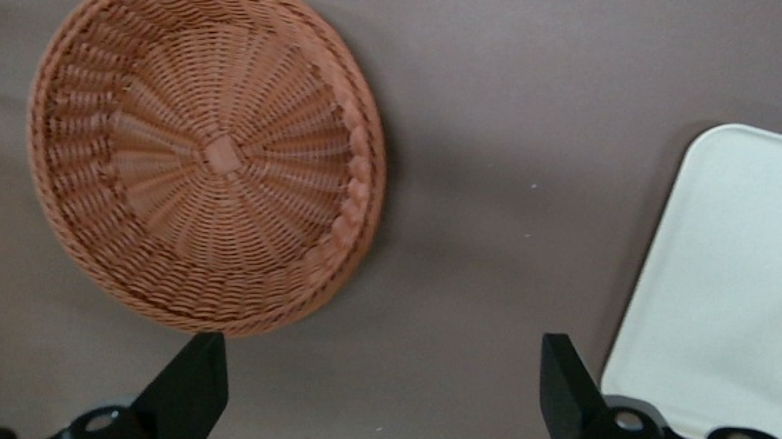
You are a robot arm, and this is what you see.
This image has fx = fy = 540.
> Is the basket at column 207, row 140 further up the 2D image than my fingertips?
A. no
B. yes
B. yes
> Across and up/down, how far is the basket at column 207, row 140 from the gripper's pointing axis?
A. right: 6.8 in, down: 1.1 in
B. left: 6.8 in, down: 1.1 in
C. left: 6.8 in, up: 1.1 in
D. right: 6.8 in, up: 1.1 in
C. left: 6.8 in, up: 1.1 in
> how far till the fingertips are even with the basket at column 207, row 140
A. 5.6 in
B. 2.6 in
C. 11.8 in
C. 11.8 in
